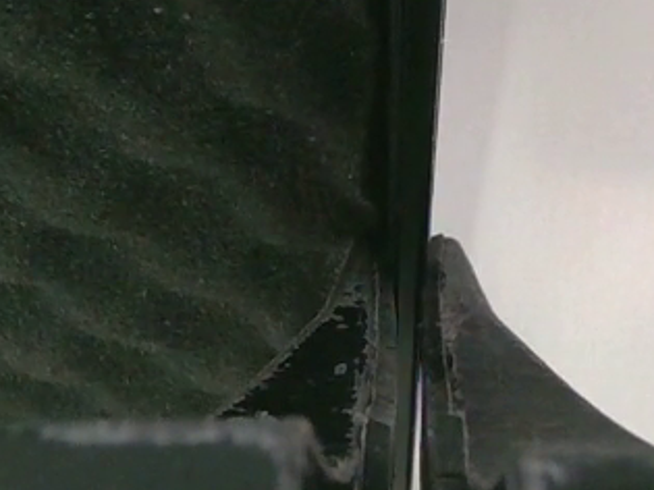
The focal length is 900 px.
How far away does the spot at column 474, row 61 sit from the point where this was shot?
28.5cm
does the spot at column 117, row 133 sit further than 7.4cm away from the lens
yes
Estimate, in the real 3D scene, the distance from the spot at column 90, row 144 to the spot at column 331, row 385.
7.5cm
